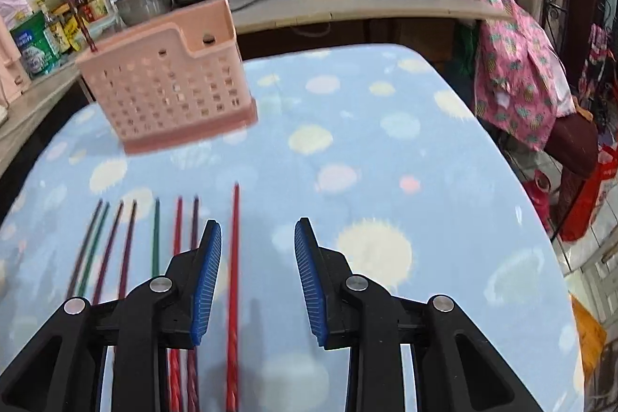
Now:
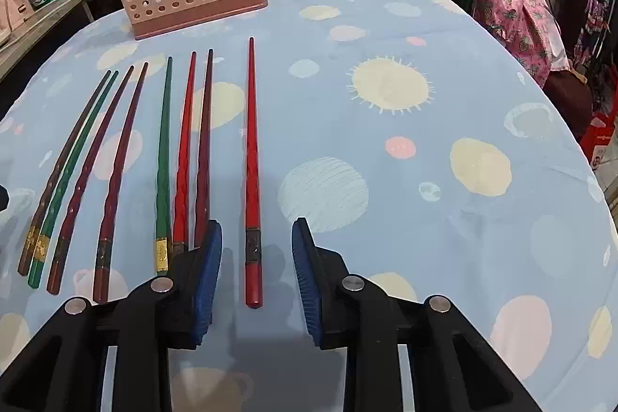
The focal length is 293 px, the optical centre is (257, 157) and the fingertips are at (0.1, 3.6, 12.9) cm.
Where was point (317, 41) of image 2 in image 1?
[305, 190]
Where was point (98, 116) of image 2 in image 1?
[94, 259]
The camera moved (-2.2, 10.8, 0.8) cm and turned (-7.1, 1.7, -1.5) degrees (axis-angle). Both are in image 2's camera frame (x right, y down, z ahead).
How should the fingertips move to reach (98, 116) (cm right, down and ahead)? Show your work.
Match in image 1: (94, 259)
Lens distortion: too large to triangulate
Estimated depth ≈ 24.8 cm
Right of the camera ≈ -15.3 cm
Down from the camera ≈ -3.9 cm
Offset = (right, down, depth) - fingertips = (-15.3, -3.9, 24.8) - (0.1, 3.6, 12.9) = (-15.4, -7.5, 11.9) cm
Between the fingers? no
